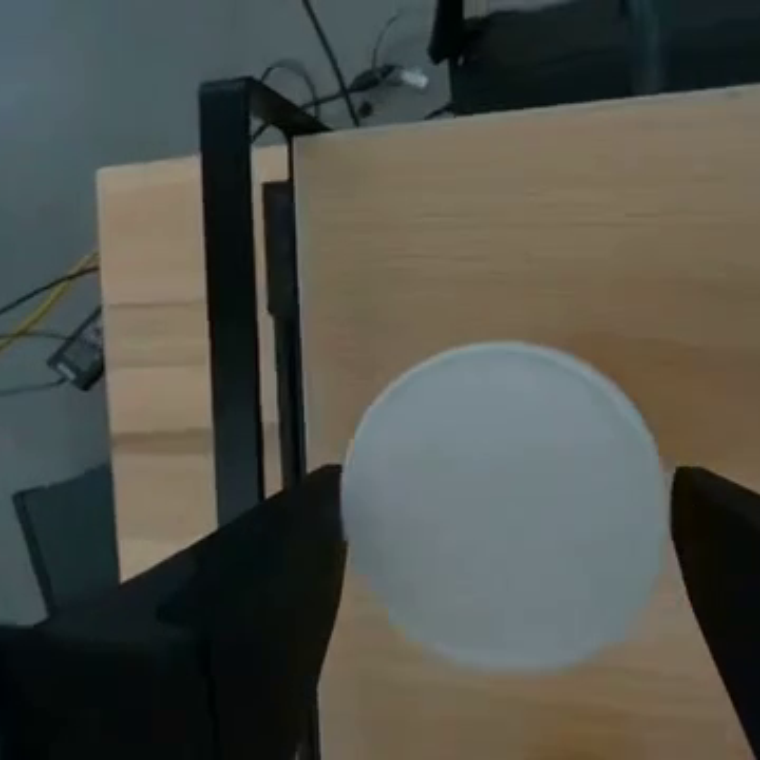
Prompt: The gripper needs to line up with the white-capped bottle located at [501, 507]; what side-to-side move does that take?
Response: Left: 0.4 cm

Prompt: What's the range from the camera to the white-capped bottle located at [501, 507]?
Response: About 9.4 cm

